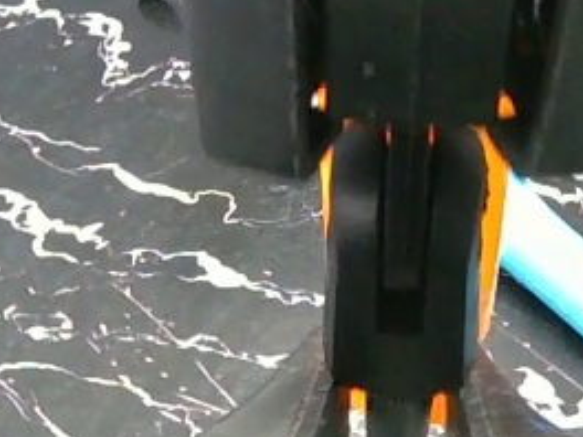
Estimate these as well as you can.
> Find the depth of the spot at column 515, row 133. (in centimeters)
7 centimeters.
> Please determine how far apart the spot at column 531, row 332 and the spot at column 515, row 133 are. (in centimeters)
33 centimeters.
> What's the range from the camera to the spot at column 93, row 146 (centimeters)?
47 centimeters.
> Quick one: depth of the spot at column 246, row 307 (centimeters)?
41 centimeters.
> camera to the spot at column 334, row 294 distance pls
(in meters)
0.11 meters.
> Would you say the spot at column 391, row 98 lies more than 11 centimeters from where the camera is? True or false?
False.
